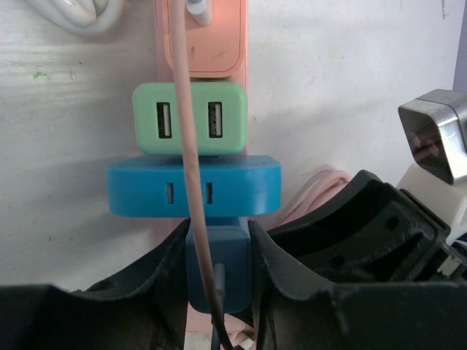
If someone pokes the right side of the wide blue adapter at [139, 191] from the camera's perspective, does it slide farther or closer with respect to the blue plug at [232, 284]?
farther
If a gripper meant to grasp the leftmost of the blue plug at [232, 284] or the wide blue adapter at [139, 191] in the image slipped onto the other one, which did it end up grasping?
the blue plug
